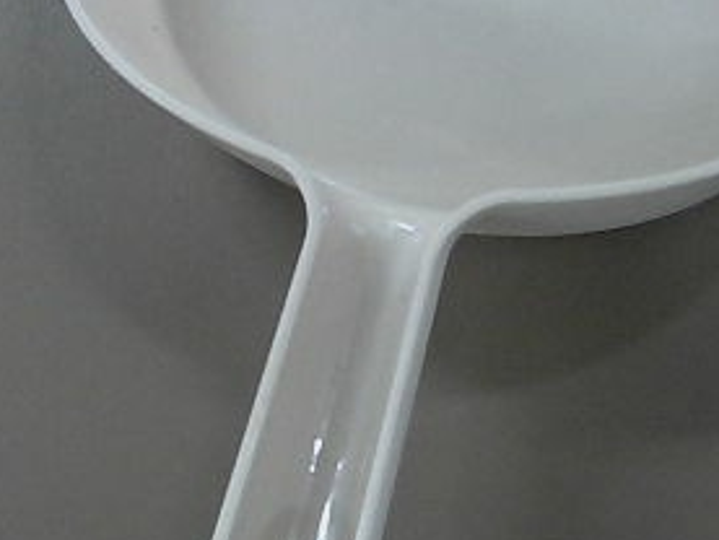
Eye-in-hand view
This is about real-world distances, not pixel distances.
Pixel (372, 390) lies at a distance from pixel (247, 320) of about 7.9 centimetres.
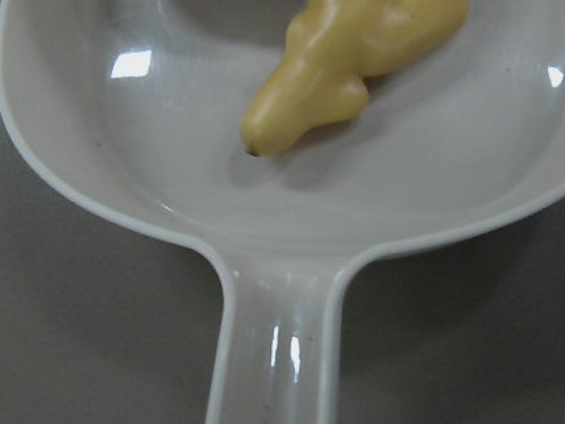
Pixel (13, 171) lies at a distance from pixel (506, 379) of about 20.4 centimetres.
